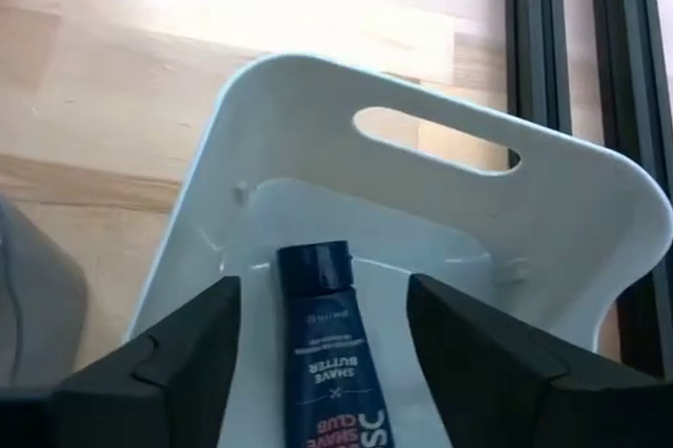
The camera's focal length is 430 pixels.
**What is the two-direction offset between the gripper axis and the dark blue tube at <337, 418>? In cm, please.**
0.6 right, 6.6 down

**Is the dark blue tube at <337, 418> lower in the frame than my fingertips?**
yes

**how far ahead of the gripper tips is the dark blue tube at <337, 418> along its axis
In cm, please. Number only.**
2.7

